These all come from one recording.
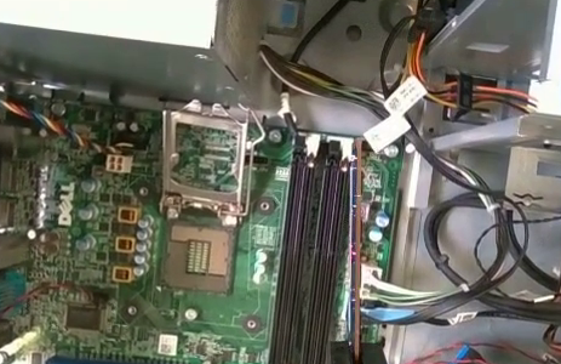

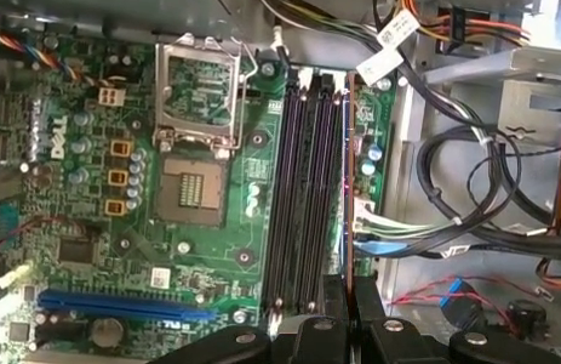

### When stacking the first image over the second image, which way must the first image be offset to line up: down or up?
Up.

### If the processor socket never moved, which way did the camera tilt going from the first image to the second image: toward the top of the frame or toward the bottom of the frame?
Toward the bottom of the frame.

